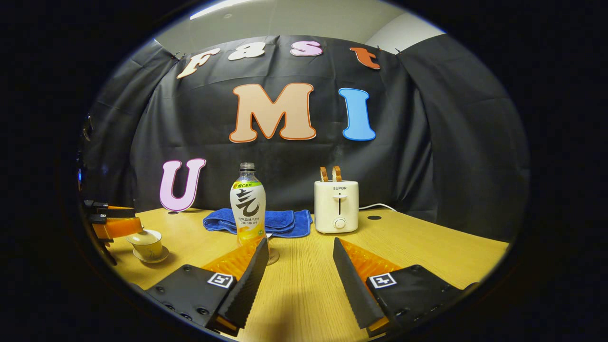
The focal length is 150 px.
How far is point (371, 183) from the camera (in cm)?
59.1
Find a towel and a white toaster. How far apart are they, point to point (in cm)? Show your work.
Towel: at (286, 223), depth: about 41.8 cm
White toaster: at (336, 194), depth: about 37.5 cm
Gap across the image: about 17.0 cm
Depth gap = 41.8 - 37.5 = 4.3 cm
Straight-line distance = sqrt(gap across the image^2 + depth gap^2) = sqrt(17.0^2 + 4.3^2) = 17.5 cm
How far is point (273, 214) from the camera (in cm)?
47.8
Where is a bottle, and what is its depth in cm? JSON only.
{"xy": [248, 194], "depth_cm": 21.7}
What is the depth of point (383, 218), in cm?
48.1
